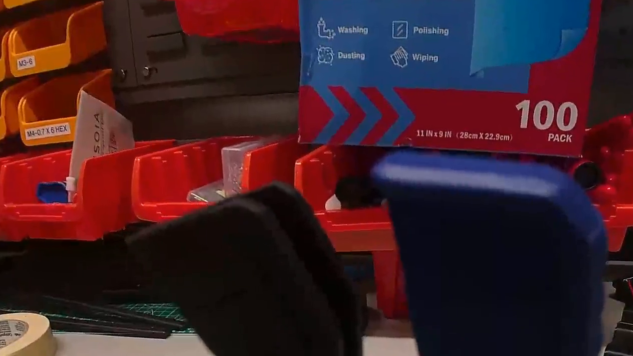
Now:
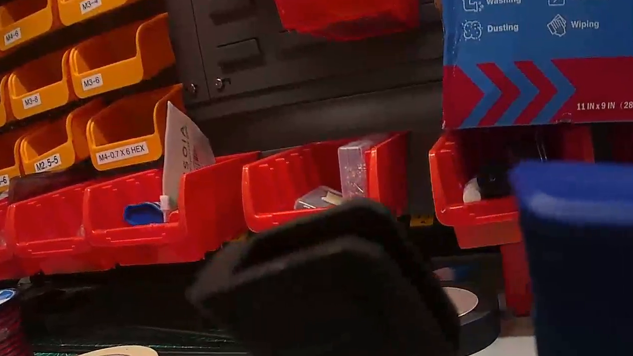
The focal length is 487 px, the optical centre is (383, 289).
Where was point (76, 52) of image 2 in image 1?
[16, 33]
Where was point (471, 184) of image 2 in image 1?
[332, 196]
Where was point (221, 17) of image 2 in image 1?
[152, 9]
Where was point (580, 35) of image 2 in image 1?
[420, 67]
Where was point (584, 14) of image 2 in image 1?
[425, 48]
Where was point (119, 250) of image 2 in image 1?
[27, 224]
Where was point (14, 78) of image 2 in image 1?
out of view
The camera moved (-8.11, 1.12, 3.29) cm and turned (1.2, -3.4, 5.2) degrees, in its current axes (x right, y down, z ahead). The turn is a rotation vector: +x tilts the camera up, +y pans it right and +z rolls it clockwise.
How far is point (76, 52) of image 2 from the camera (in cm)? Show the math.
Match in image 1: (16, 33)
Lens distortion: too large to triangulate
Depth by eye ≈ 46.5 cm
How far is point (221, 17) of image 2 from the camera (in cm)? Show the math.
Match in image 1: (152, 9)
Lens distortion: too large to triangulate
Depth by eye ≈ 48.8 cm
